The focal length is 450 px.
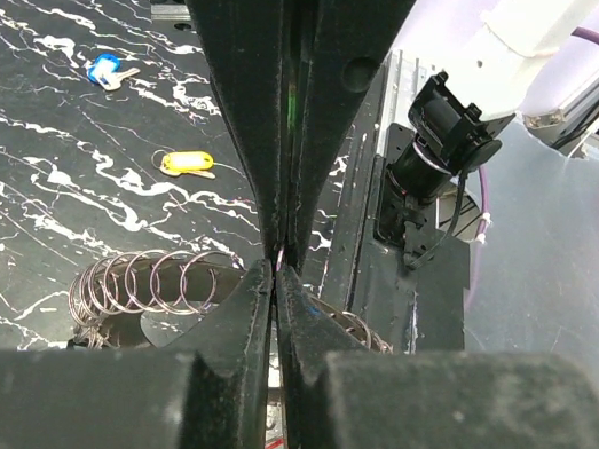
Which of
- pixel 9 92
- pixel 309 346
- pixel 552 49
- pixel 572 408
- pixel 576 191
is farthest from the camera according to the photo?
pixel 576 191

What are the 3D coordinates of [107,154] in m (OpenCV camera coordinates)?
(-0.183, -0.067, 0.415)

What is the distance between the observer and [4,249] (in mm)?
332

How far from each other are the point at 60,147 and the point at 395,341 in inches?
14.07

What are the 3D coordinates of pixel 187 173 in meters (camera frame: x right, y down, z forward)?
(-0.111, -0.050, 0.436)

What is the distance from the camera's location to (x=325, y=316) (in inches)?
3.82

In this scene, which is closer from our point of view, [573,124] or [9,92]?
[9,92]

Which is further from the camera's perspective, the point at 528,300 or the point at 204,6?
the point at 528,300

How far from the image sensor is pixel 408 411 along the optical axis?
0.032 meters

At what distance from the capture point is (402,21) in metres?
0.091

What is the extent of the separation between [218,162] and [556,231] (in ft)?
1.470

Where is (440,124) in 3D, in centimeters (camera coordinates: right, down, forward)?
(13.4, -9.6, 43.1)

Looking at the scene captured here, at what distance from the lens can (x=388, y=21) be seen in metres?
0.091

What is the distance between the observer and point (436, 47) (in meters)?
0.705

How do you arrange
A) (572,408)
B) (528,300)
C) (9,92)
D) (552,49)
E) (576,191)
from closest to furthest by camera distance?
(572,408)
(552,49)
(9,92)
(528,300)
(576,191)

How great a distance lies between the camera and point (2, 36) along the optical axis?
451 millimetres

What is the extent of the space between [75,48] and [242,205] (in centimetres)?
26.3

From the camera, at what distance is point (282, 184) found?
127 millimetres

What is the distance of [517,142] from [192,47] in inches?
19.51

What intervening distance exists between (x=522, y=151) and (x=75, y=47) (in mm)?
626

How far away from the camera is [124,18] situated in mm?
535

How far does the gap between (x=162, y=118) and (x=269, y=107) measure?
0.394 meters

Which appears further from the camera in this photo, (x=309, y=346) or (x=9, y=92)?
(x=9, y=92)
